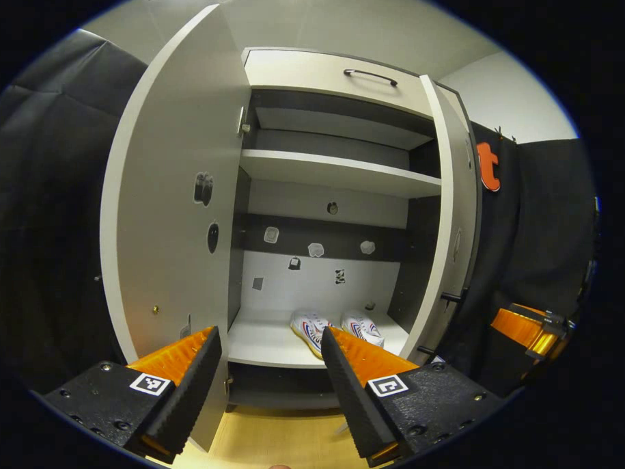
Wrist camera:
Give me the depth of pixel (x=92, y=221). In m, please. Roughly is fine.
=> Depth: 0.37 meters.
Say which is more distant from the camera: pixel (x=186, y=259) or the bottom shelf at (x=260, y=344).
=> The bottom shelf at (x=260, y=344) lies farther out.
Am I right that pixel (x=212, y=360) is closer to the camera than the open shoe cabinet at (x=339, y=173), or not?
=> Yep.
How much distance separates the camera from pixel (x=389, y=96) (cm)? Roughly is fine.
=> I'd say 32 centimeters.
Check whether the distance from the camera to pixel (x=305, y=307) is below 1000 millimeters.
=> Yep.
